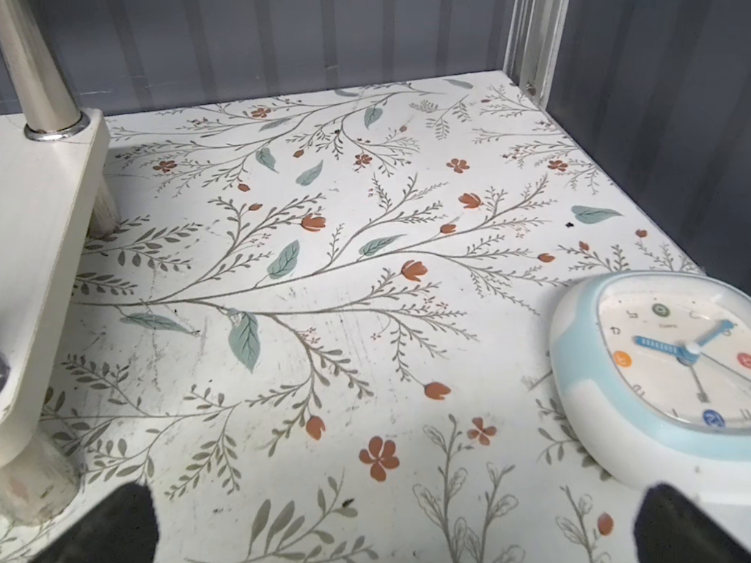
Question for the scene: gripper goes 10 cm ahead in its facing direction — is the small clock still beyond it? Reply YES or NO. NO
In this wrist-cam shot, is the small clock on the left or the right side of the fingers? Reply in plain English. Right, I think.
